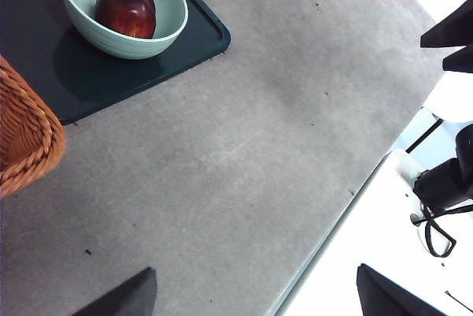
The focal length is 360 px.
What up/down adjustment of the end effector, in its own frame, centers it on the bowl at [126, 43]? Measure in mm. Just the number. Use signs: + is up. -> 81
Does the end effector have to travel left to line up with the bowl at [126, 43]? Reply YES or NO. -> YES
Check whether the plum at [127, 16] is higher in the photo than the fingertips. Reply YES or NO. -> YES
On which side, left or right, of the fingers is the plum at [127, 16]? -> left
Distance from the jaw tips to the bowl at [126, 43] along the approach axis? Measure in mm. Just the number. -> 259
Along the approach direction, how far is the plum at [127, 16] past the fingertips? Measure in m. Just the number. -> 0.283
